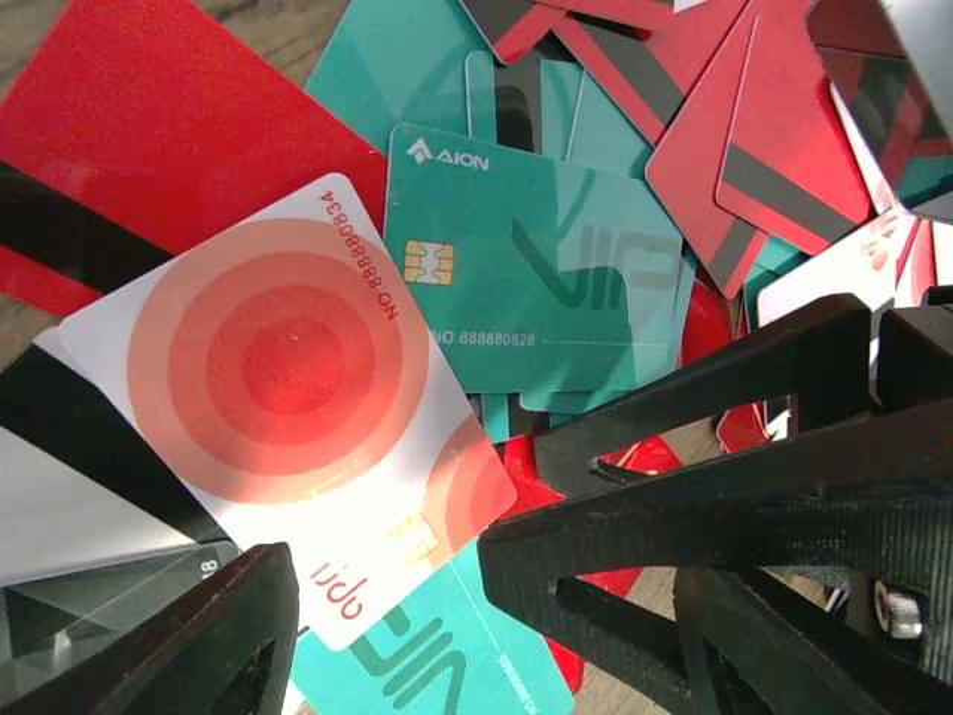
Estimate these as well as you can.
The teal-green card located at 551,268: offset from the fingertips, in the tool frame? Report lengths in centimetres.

1.6cm right, 3.4cm up, 6.2cm forward.

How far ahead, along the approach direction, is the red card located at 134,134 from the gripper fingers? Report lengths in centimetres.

2.7cm.

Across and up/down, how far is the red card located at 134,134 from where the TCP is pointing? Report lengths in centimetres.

5.6cm left, 6.6cm up.

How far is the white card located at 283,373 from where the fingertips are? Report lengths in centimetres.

5.3cm.

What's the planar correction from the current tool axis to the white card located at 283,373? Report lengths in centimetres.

3.8cm left, 2.3cm up.

